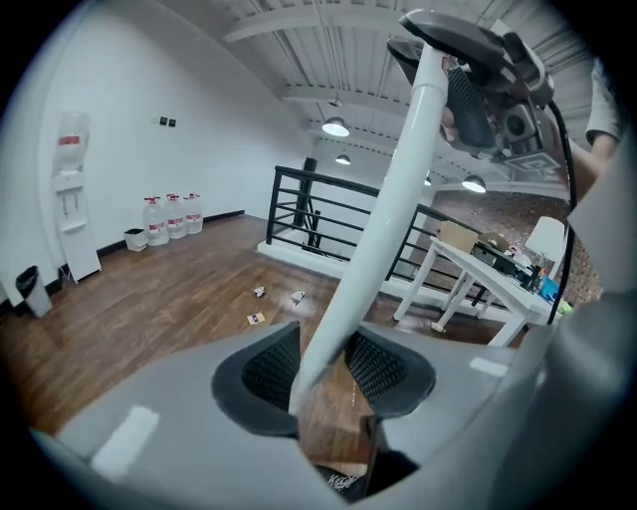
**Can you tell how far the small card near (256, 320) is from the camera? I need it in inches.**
That's 34.8 in.

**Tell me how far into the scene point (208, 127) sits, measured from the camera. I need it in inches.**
That's 57.0 in.

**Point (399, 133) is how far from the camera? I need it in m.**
About 3.300 m from the camera.

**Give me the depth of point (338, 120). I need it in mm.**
About 2111 mm.

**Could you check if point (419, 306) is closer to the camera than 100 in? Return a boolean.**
True

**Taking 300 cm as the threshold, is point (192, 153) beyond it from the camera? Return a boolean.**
False

